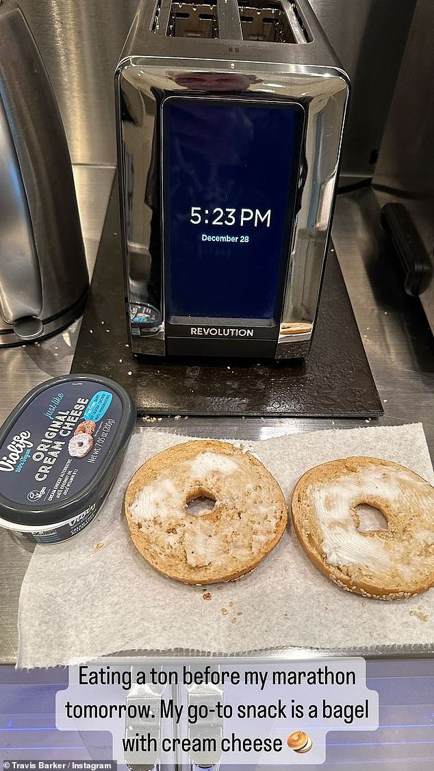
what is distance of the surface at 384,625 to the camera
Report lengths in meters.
roughly 0.470 m
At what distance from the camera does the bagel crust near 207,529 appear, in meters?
roughly 0.494 m
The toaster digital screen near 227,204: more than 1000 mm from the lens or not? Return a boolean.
false
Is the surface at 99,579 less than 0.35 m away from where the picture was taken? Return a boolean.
false
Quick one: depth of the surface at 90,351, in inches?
roughly 24.8 in
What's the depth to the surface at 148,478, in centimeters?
roughly 52.1 cm
